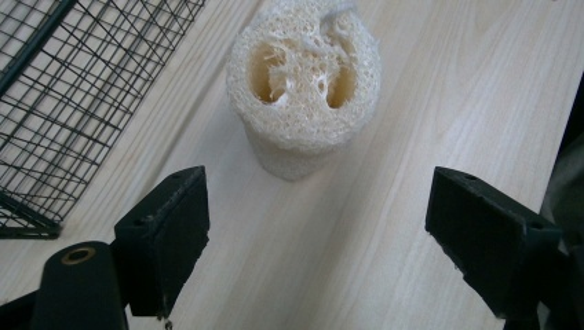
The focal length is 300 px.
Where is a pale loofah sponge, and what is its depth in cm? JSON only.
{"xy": [305, 63], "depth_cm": 11.5}
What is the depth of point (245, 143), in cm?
19.2
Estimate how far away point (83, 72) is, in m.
0.21
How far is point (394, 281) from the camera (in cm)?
17.1
